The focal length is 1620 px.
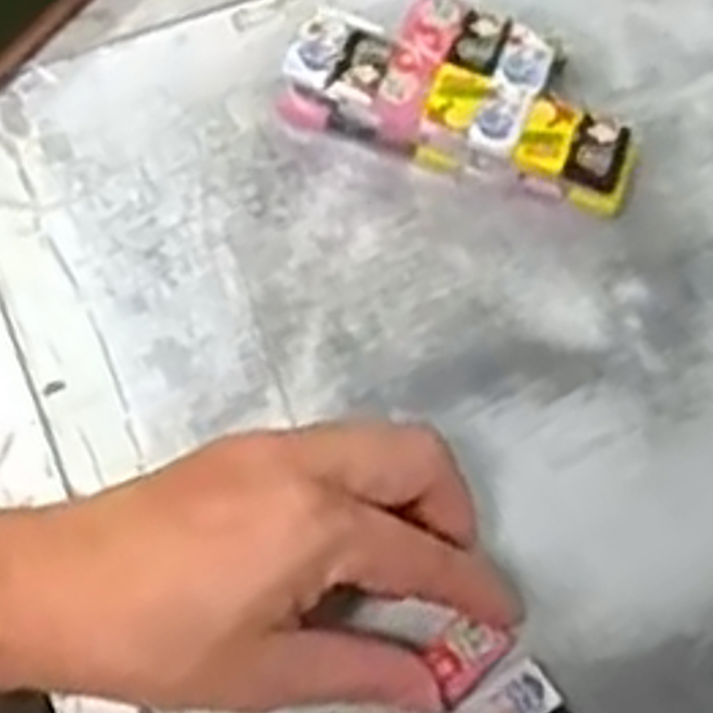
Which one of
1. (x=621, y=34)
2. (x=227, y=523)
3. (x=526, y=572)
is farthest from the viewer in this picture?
(x=621, y=34)

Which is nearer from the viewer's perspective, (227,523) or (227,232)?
(227,523)

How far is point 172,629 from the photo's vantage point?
43.9 centimetres

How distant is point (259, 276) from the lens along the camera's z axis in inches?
21.51

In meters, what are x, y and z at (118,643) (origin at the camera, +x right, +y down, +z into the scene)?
(-0.064, 0.077, 0.437)

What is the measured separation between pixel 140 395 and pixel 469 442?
0.108 metres

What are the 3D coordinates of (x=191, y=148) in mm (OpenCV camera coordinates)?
(-58, -73, 564)

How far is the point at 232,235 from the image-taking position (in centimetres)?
55.1

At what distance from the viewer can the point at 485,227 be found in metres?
0.560

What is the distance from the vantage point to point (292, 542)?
442mm

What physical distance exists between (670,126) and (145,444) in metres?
0.217

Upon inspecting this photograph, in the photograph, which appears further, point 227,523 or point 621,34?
point 621,34

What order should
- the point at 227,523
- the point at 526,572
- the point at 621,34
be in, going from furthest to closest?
the point at 621,34
the point at 526,572
the point at 227,523

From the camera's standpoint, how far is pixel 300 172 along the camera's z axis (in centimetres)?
56.4

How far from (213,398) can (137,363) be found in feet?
0.094

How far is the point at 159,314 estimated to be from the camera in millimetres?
541

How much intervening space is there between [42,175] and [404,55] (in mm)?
132

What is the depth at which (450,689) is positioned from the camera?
49.0 cm

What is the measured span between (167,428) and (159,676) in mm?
104

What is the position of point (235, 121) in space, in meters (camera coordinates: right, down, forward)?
(-0.043, -0.084, 0.572)

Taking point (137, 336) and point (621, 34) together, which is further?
point (621, 34)

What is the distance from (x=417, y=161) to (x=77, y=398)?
14.4 centimetres

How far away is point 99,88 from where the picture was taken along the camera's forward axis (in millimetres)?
569
